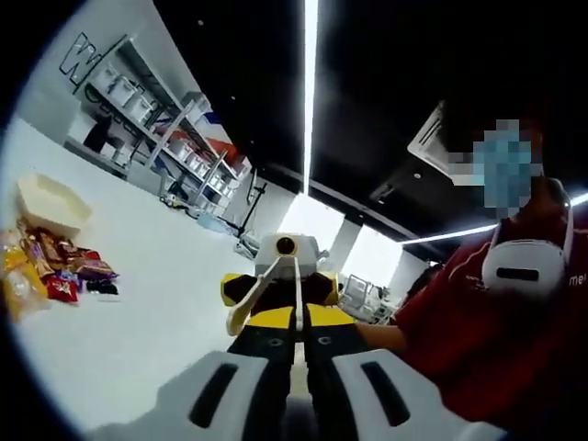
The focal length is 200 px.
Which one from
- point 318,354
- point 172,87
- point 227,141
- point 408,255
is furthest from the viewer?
point 408,255

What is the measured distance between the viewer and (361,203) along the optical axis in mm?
5054

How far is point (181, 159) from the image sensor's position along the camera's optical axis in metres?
2.60

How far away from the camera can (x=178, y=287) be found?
318 mm

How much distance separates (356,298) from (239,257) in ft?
9.55

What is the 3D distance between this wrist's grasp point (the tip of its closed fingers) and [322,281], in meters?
0.03

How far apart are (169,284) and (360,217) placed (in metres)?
5.73

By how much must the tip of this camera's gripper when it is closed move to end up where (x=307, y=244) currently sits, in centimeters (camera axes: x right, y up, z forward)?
(1.5, 2.0, 12.6)

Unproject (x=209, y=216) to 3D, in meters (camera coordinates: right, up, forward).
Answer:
(-0.712, 0.037, 1.447)

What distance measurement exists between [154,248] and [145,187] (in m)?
1.22

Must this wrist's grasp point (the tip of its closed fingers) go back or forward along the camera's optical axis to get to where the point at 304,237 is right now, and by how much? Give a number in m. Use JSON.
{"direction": "forward", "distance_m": 0.130}

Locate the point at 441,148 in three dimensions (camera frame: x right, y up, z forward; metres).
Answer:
(1.632, 0.825, 1.652)

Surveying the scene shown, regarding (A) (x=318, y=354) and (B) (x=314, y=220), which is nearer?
(A) (x=318, y=354)

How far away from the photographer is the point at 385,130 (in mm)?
2328

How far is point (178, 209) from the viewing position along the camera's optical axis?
4.250ft

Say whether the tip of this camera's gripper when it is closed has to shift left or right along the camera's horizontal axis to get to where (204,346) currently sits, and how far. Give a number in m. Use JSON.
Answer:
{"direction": "left", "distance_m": 0.125}

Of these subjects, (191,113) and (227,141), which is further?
(227,141)

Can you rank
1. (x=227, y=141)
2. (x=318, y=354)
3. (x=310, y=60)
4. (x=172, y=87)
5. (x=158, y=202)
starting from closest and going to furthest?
(x=318, y=354) → (x=158, y=202) → (x=310, y=60) → (x=172, y=87) → (x=227, y=141)

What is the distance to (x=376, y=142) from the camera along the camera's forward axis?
266.6 centimetres

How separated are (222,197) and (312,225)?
267.2 centimetres

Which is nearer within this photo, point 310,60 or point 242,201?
point 310,60

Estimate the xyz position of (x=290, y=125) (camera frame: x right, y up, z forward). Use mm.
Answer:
(-131, 1753, 3271)

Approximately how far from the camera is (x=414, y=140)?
70.91 inches

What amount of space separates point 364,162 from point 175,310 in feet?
11.80

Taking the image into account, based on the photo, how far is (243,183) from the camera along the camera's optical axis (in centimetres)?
550.2

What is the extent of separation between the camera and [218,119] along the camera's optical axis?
3.53 m

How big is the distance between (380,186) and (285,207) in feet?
9.77
